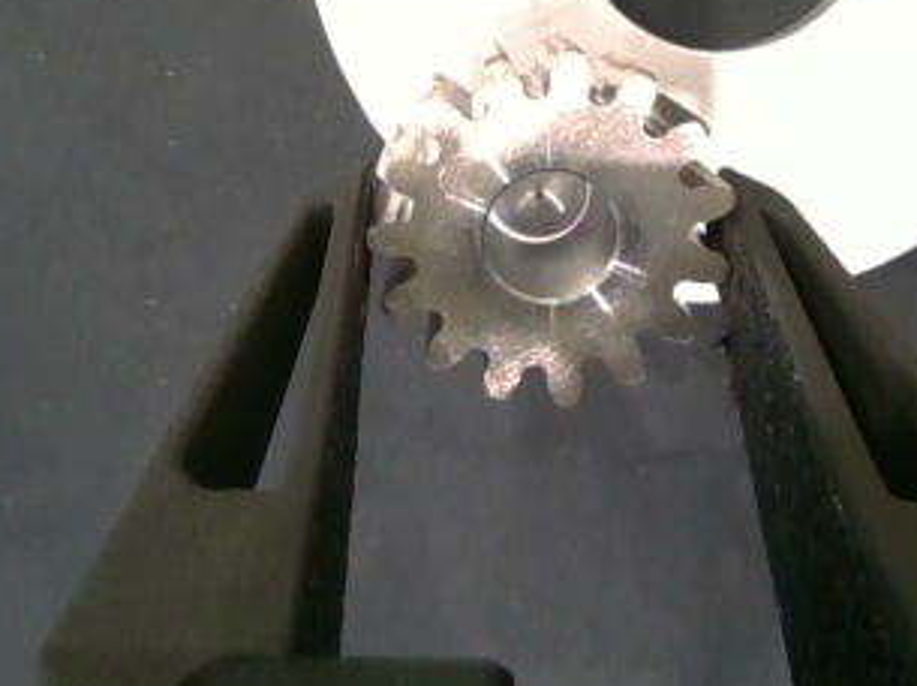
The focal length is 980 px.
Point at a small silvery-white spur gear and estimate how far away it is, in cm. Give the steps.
Location: (554, 200)
Opposite edges: (386, 147), (674, 285)
Apparent span = √((674 − 386)² + (285 − 147)²) = 319 px
Actual span ≈ 3.6 cm
Distance = focal length × actual span ÷ apparent span = 980 × 3.6 ÷ 319 = 11.1 cm
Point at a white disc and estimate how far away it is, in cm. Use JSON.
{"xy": [873, 109], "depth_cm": 16.5}
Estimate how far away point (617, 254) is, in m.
0.11
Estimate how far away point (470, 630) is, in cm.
19.9
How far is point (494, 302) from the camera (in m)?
0.11
